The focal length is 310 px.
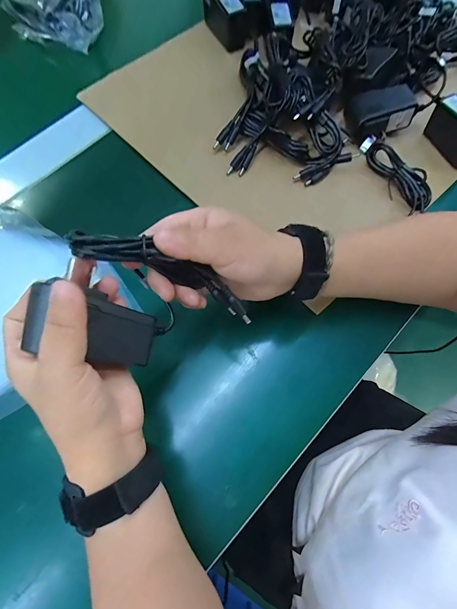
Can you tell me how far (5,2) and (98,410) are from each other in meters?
0.587

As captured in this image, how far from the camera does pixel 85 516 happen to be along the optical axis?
16.4 centimetres

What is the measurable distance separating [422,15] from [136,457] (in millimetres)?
591

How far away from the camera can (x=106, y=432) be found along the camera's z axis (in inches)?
6.95

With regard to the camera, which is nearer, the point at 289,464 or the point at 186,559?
the point at 186,559

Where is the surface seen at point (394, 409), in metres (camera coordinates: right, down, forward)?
(0.264, 0.172, 0.436)

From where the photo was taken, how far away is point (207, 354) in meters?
0.348

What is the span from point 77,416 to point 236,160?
33.0 cm

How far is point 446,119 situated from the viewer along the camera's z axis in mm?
398

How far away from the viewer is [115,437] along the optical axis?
18.3cm

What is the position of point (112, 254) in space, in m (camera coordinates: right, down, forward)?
(-0.072, -0.024, 0.214)

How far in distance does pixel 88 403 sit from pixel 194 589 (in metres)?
0.172

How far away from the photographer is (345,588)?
15.8 centimetres

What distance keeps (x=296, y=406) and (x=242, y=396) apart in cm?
6.0

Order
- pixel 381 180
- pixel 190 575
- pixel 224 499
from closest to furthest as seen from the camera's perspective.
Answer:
1. pixel 190 575
2. pixel 224 499
3. pixel 381 180

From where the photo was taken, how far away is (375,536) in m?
0.180

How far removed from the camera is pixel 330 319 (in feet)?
1.065

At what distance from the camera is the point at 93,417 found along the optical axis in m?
0.172

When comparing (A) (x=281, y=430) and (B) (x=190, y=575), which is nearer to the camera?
(B) (x=190, y=575)

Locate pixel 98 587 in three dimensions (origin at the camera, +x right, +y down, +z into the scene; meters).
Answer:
(-0.089, 0.195, 0.174)

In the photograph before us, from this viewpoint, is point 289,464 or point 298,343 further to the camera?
point 298,343

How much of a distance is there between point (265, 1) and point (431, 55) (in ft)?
0.708

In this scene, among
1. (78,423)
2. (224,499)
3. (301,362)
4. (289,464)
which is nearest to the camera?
(78,423)
